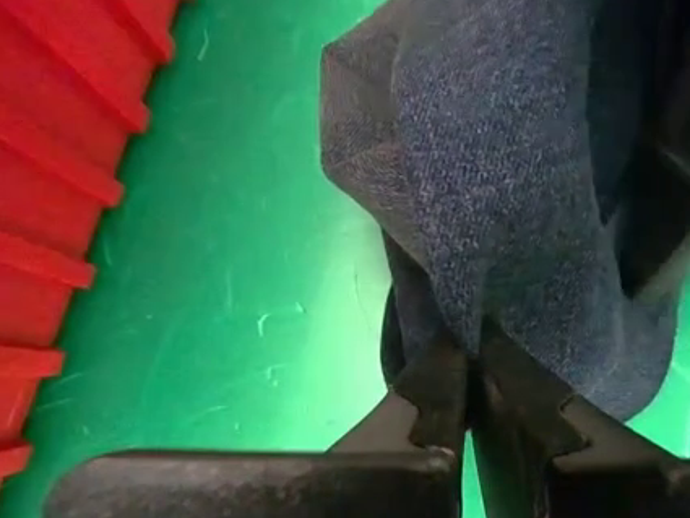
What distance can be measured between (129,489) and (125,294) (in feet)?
0.59

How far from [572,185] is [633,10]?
3.7 cm

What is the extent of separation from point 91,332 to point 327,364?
89 millimetres

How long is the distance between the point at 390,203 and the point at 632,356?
81mm

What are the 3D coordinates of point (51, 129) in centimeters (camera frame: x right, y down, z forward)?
(-9.2, -4.1, 17.7)

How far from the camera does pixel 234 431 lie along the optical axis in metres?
0.18

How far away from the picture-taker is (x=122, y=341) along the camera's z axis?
0.20 meters

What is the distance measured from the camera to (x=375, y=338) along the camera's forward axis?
18.1 cm

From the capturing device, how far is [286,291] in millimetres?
192

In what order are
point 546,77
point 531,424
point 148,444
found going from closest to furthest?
point 531,424, point 546,77, point 148,444

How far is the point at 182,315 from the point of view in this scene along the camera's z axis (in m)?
0.20

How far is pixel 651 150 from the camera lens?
11.4 cm

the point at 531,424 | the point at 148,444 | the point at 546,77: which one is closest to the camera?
the point at 531,424

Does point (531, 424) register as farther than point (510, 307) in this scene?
No

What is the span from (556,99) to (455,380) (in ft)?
0.20

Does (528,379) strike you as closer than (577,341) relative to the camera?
Yes

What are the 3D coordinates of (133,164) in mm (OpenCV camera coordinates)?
(-83, -37, 218)

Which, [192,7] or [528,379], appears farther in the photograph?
[192,7]

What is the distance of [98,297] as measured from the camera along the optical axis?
206mm

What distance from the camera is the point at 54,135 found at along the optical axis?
0.18 meters

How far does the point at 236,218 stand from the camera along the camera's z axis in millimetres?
204

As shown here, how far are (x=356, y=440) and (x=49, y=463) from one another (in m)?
0.17

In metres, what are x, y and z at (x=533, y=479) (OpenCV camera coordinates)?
(0.023, 0.027, 0.061)
